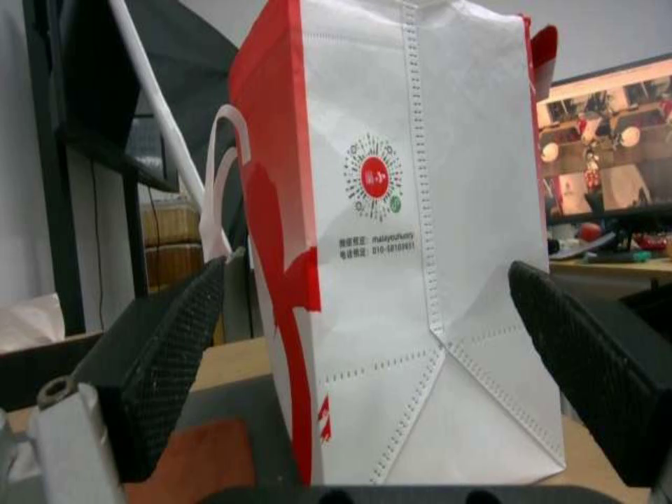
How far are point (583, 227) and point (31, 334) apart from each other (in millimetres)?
1615

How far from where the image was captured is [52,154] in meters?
0.83

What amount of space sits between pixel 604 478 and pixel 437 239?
8.68 inches

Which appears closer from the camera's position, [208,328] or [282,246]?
[208,328]

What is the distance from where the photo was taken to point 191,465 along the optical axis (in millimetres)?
348

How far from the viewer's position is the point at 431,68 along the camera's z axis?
253mm

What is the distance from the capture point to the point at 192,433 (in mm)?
407

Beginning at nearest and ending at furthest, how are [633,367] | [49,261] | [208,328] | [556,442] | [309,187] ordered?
[633,367] < [208,328] < [309,187] < [556,442] < [49,261]

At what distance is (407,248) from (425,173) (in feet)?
0.15

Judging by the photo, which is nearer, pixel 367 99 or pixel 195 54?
pixel 367 99

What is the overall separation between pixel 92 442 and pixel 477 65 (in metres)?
0.28

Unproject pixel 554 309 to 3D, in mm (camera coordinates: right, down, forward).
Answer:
(64, 13, 99)

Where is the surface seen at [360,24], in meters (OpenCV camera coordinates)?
(0.017, -0.117, 0.233)

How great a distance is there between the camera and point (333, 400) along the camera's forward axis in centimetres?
22.9

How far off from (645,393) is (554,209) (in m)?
1.24

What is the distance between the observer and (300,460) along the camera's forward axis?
290 millimetres

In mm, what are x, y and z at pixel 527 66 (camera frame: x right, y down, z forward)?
(154, -112, 274)

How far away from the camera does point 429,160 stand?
25.4 cm

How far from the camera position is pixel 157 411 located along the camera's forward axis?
8.1 cm

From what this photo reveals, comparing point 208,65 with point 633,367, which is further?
point 208,65

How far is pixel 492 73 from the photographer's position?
0.27 metres

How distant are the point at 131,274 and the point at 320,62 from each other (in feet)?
4.43

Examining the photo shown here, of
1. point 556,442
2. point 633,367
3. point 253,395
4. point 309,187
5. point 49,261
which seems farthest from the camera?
point 49,261
